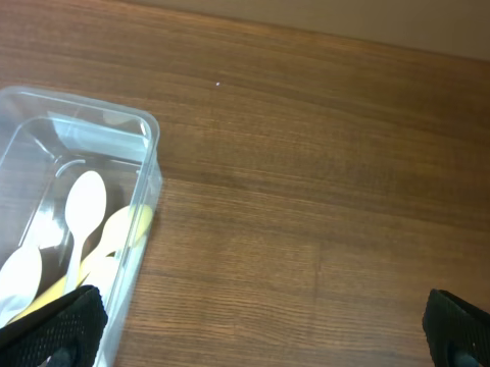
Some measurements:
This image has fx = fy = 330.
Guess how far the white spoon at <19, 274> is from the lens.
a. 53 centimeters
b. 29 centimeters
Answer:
b.
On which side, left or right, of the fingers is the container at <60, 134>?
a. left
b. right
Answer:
a.
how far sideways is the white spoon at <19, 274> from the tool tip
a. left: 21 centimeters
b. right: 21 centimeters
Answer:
a.
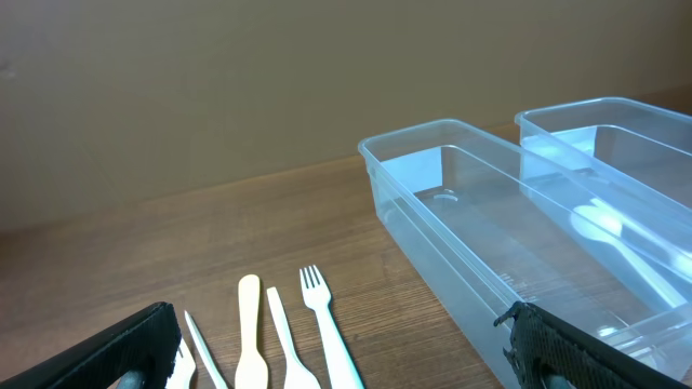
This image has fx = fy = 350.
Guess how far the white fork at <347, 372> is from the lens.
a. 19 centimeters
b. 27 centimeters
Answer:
b.
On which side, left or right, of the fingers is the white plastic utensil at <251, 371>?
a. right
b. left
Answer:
b.
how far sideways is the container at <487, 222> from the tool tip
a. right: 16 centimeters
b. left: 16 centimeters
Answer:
a.
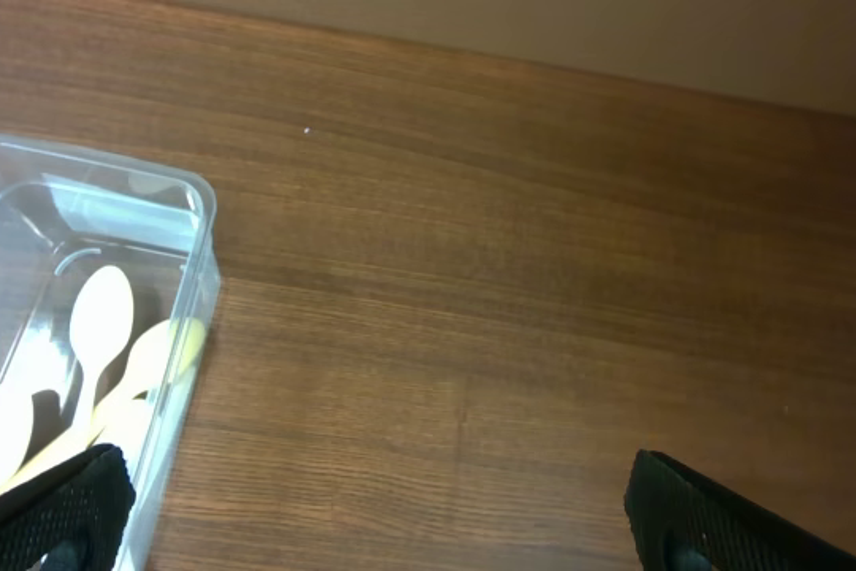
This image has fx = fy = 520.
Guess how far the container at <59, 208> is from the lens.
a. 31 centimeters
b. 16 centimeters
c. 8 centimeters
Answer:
a.
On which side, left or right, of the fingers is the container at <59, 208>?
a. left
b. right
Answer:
a.
